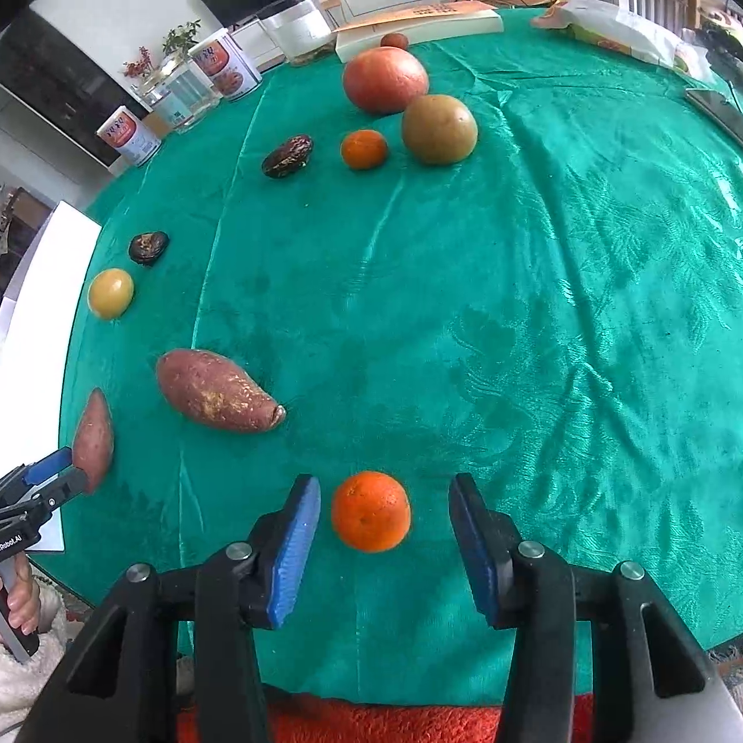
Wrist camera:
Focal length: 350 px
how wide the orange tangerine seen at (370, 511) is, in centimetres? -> 2.6 cm
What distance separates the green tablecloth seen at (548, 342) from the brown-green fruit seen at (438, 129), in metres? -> 0.139 m
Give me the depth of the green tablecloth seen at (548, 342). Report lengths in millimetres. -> 145 mm
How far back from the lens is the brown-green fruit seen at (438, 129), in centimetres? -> 16.2 cm
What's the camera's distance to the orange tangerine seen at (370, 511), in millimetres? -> 104 mm
